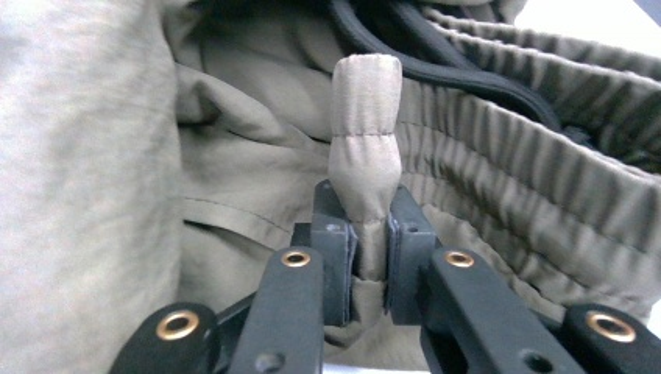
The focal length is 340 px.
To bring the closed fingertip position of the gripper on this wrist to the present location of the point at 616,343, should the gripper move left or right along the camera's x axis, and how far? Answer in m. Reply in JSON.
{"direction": "right", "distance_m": 0.036}

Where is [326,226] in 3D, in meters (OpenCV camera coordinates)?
(-0.001, 0.009, 0.077)

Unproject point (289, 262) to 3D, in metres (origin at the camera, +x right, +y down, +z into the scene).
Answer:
(-0.008, 0.015, 0.069)

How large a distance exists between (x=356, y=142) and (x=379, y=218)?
0.72 inches

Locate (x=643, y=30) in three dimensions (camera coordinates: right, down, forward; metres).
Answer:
(0.259, -0.129, 0.280)

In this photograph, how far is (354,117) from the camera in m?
0.074

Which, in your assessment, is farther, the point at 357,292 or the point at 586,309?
the point at 357,292

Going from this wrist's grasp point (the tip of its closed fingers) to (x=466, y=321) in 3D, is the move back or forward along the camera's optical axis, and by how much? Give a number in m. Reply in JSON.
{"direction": "back", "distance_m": 0.057}

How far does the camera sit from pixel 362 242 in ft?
0.258

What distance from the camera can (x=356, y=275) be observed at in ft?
0.266

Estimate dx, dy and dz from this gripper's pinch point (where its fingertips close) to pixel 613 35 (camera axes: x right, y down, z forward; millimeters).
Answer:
(214, -126, 152)

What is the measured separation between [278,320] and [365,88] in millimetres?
49

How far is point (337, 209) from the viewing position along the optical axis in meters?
0.084

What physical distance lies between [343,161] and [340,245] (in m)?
0.019

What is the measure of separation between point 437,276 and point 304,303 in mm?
27

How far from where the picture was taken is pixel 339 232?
0.245ft

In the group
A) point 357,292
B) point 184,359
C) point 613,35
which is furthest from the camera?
point 613,35

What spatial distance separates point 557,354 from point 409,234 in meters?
0.033

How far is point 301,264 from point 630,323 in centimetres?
5.7

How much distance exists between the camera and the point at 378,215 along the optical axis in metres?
0.077

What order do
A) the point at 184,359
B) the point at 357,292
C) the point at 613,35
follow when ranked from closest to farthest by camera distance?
the point at 184,359
the point at 357,292
the point at 613,35

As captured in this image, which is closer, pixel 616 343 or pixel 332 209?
pixel 616 343

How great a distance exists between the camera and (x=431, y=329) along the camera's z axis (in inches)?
2.92

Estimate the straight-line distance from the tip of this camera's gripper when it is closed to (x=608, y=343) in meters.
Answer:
0.071

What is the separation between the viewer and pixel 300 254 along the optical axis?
0.071 metres

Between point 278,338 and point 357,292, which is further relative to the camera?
point 357,292

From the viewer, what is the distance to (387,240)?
0.258 feet
